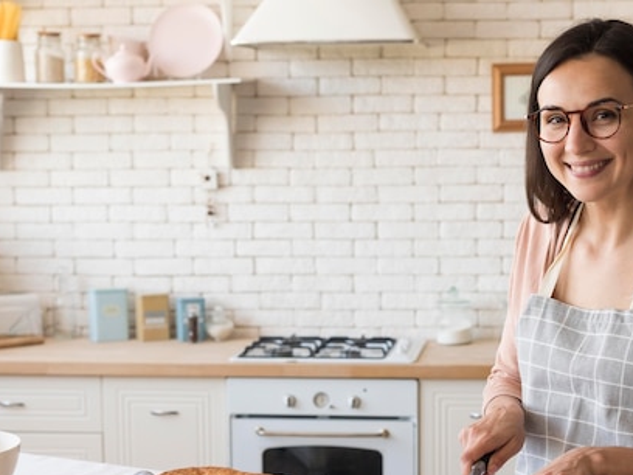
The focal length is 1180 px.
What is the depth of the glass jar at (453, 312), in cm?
435.5
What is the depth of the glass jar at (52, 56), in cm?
435.9
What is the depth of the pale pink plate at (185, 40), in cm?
440.2
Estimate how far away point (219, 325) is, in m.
4.46
